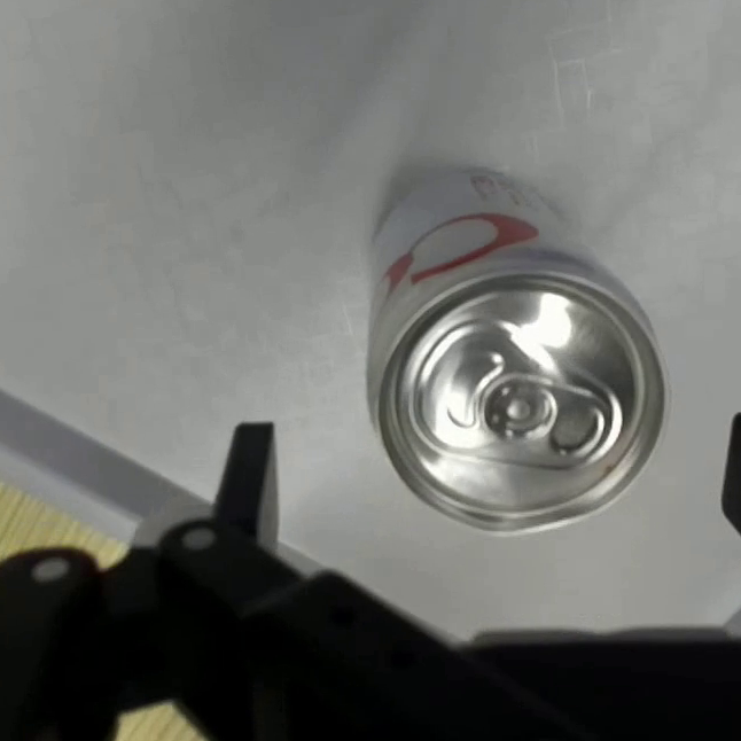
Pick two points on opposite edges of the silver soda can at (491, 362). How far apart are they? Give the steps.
Real span: about 5.3 cm
Edges: (388, 451), (603, 266)
Span in the image = sqrt((603 - 388)^2 + (451 - 266)^2) = 284 px
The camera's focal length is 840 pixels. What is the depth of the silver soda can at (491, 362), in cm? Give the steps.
Distance from the camera = focal length * real span / span in the image = 840 * 5.3 / 284 = 15.7 cm
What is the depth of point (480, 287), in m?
0.150
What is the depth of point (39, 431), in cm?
27.2
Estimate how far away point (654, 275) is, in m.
0.252
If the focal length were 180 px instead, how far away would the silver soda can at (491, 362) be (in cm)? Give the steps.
Distance from the camera = focal length * real span / span in the image = 180 * 5.3 / 284 = 3.4 cm
